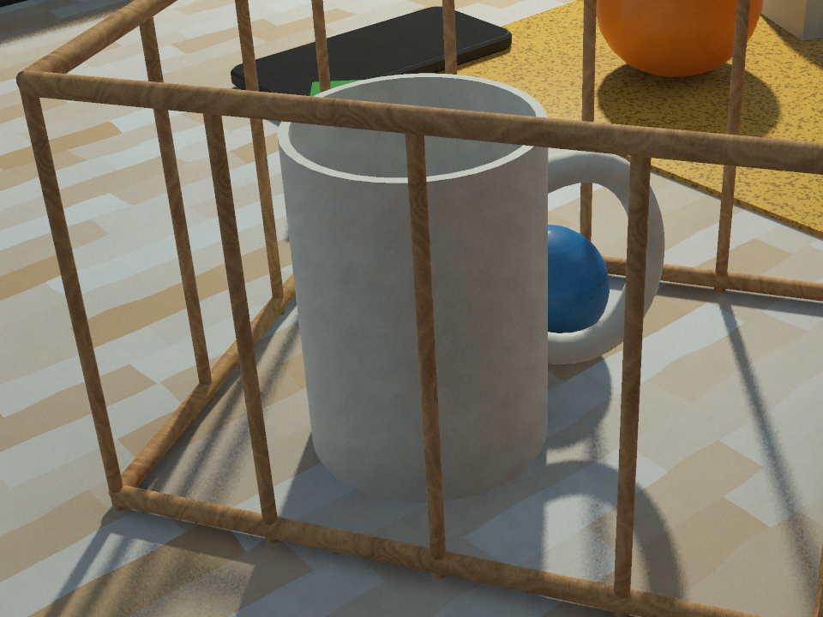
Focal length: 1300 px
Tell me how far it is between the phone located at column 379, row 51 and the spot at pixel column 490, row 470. 0.35 meters
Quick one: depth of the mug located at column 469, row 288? 0.35 meters
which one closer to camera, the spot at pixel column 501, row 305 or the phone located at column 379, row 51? the spot at pixel column 501, row 305
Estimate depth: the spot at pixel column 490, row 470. 0.39 meters
